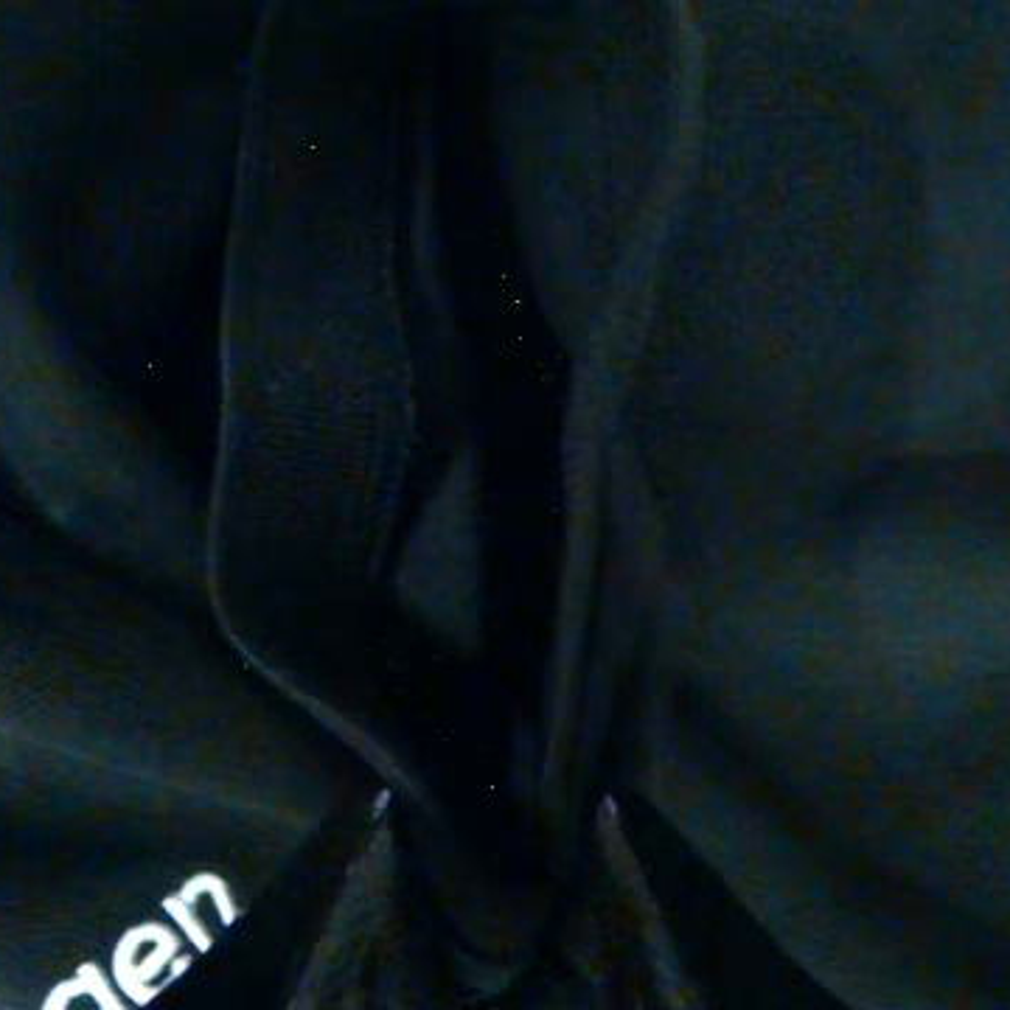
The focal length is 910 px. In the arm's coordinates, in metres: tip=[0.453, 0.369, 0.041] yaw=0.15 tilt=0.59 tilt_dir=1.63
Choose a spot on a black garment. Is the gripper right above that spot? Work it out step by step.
Black garment: at (192, 551)
Spot straight below the gripper: (476, 786)
Offset right in the picture: about -0.042 m
Offset up in the picture: about 0.034 m
Picture right, in the arm's axes = (cos(yaw), sin(yaw)) = (cos(0.15), sin(0.15)) = (0.989, 0.149)
Picture up, in the arm's axes = (-sin(yaw), cos(yaw)) = (-0.149, 0.989)
Move = offset right * picture right + offset up * picture up = -0.042 * (0.989, 0.149) + 0.034 * (-0.149, 0.989) = (-0.047, 0.027) m
Target = tip + move = (0.453, 0.369) + (-0.047, 0.027) = (0.406, 0.396) m
Distance to move = sqrt((-0.047)^2 + 0.027^2) = 0.054 m
Lined up (within 0.02 m)? 0.054 >= 0.02, so no
